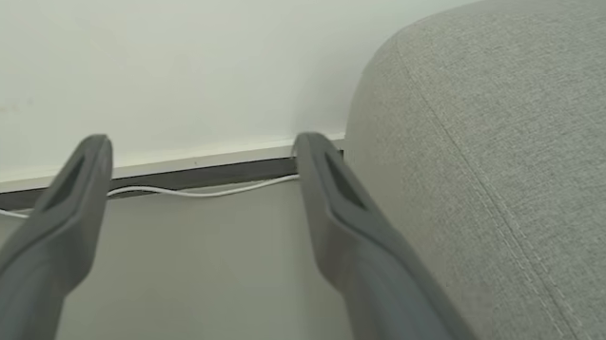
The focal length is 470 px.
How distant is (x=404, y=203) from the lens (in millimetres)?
332

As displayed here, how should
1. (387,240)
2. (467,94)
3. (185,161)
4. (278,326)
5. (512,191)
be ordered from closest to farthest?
(387,240)
(512,191)
(467,94)
(278,326)
(185,161)

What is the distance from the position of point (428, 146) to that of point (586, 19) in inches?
5.44

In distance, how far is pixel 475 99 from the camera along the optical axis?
1.041ft

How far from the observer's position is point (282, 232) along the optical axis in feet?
2.057

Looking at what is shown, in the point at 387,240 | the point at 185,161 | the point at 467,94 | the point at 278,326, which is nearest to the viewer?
the point at 387,240

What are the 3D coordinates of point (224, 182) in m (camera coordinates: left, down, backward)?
(0.111, 0.020, -0.683)

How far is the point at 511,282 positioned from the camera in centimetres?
24.8

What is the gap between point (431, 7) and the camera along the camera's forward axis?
0.572m

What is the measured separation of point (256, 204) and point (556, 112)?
42.9 cm

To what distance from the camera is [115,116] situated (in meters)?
0.602

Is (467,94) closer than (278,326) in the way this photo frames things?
Yes

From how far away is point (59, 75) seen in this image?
54.4cm

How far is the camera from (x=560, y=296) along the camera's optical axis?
0.757 ft

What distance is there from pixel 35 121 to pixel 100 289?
244 mm

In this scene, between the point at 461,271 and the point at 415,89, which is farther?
the point at 415,89

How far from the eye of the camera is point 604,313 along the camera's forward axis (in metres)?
0.219

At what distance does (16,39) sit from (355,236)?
1.862 feet

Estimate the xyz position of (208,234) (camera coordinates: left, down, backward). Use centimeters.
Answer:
(12.3, 8.6, -62.7)

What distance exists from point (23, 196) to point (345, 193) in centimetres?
70.0

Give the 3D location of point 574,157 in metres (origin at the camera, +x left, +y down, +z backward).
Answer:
(-0.131, -0.008, -0.266)

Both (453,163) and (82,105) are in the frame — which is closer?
(453,163)

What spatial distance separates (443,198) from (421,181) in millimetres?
23
